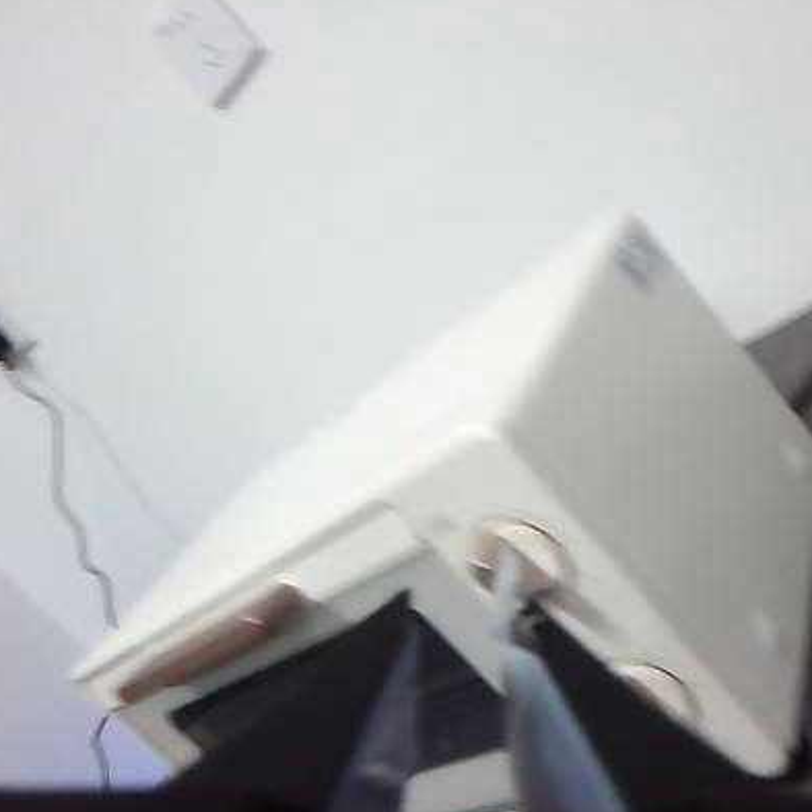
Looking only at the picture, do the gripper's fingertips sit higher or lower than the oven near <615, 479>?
Lower
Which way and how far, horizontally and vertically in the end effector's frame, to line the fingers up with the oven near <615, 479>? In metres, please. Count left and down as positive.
[-0.06, 0.07]
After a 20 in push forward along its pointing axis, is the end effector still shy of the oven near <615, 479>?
No
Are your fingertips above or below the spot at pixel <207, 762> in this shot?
Above
